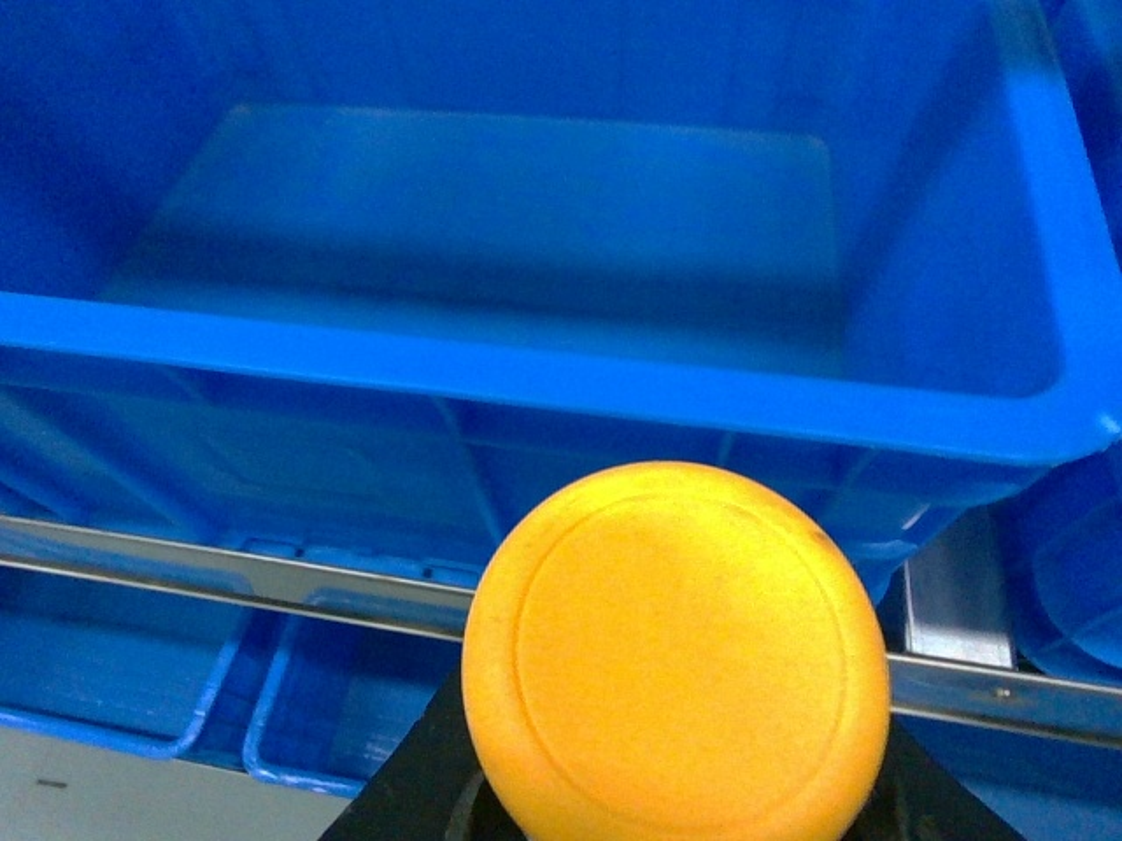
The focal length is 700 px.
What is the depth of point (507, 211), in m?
0.413
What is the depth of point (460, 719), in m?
0.067
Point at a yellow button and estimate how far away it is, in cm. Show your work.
Pixel: (681, 650)
Edge pixels: (463, 650), (884, 650)
Size in the image = 884 − 463 = 421 px
True size ≈ 3.8 cm
Distance = focal length × true size ÷ size in the image = 700 × 3.8 ÷ 421 = 6.3 cm
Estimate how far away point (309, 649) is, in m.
0.679
